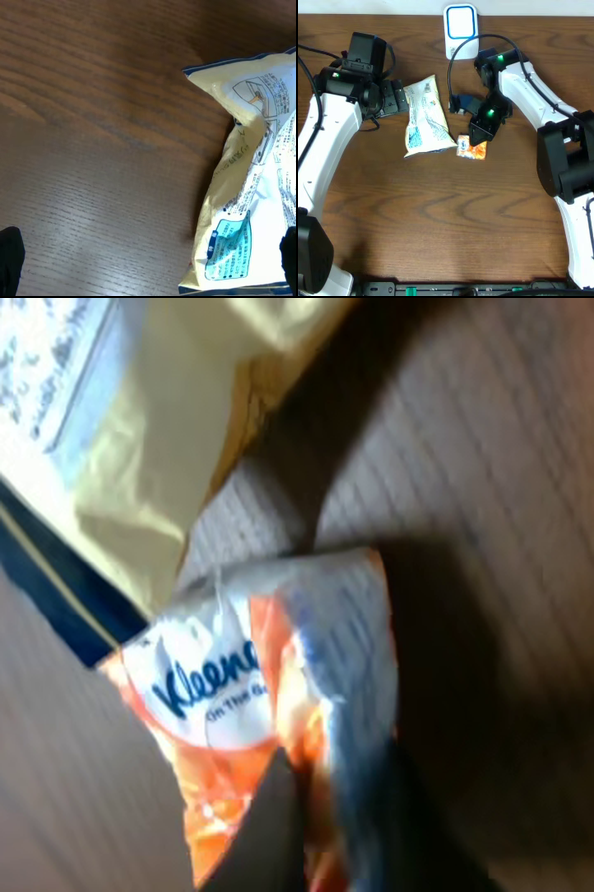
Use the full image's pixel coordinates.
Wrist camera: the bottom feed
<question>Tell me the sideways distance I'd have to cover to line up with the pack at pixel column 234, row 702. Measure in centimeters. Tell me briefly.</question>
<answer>Around 1.5 cm left.</answer>
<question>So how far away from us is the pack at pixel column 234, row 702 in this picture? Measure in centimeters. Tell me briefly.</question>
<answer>Depth: 9.1 cm.</answer>
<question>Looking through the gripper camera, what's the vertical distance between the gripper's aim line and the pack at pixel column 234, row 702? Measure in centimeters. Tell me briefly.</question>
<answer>That's 1.6 cm up, gripper frame.</answer>
